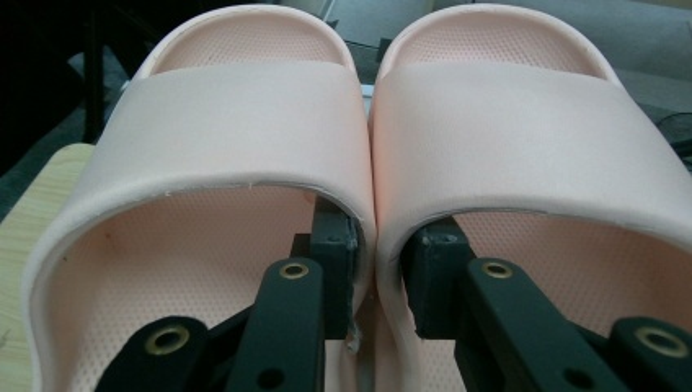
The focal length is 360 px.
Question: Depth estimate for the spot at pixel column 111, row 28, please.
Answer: 114 centimetres

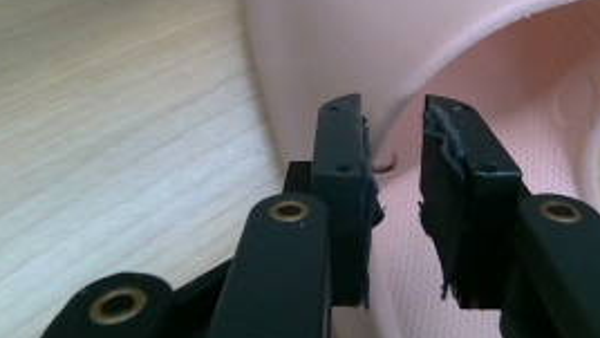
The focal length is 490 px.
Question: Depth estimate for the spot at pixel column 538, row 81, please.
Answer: 17 centimetres

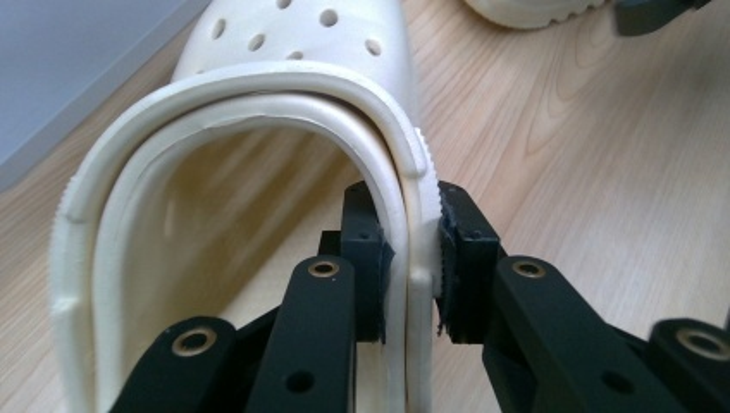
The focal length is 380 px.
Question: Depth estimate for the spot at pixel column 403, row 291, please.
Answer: 9 centimetres

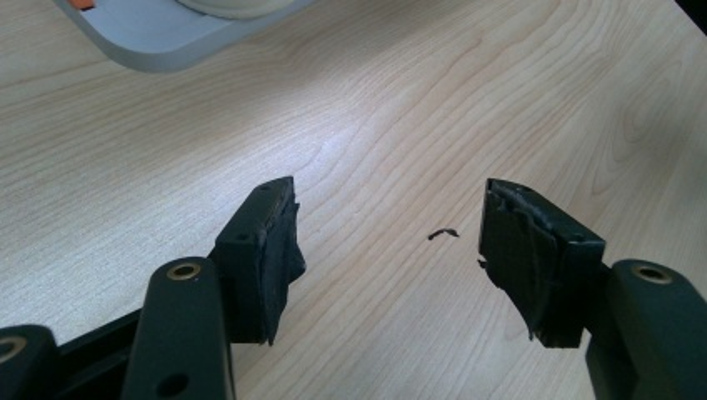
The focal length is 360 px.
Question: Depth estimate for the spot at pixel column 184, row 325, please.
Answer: 6 centimetres

